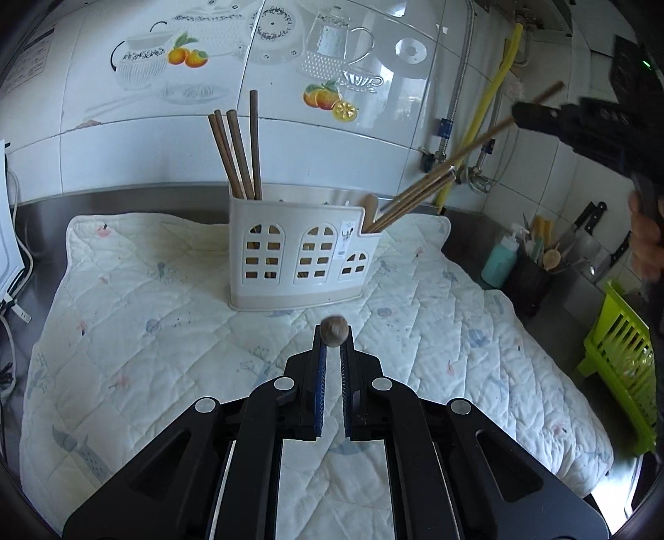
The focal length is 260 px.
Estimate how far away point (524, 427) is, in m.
0.21
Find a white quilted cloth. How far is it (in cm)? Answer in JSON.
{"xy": [144, 334], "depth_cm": 22.2}
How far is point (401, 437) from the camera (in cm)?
5.6
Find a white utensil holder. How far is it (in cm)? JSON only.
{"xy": [301, 250], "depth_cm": 28.6}
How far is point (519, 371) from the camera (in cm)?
29.2
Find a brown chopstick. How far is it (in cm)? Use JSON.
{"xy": [257, 171], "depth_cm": 22.4}
